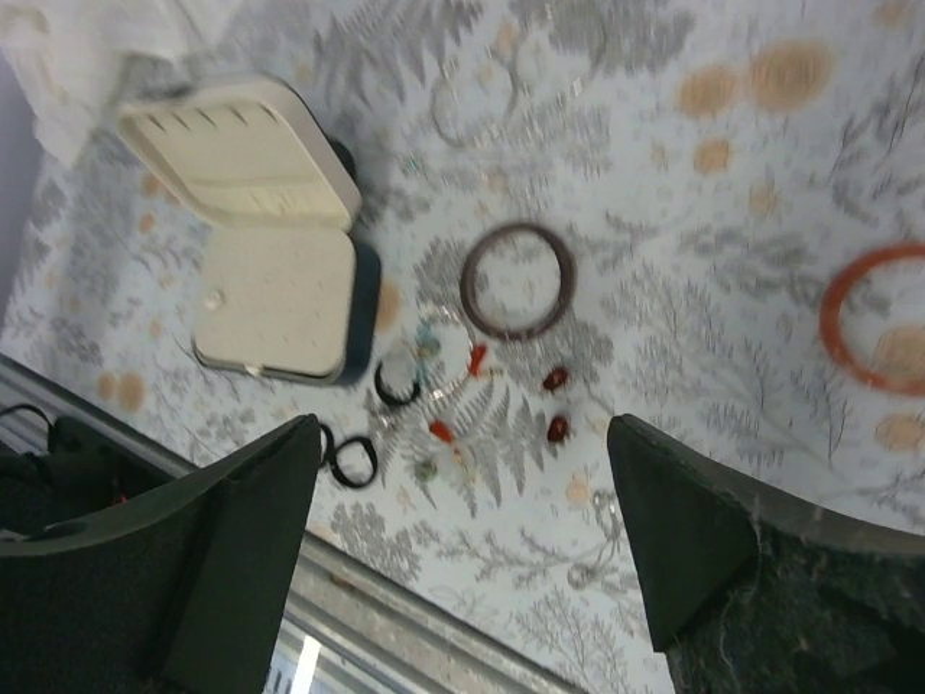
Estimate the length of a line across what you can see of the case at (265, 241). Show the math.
Physical size ≈ 19.4 cm
Edge pixels: (212, 87), (315, 382)
Size in pixels = √((315 − 212)² + (382 − 87)²) = 312 px
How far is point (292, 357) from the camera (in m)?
0.405
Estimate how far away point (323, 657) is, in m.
0.417
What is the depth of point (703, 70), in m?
0.326
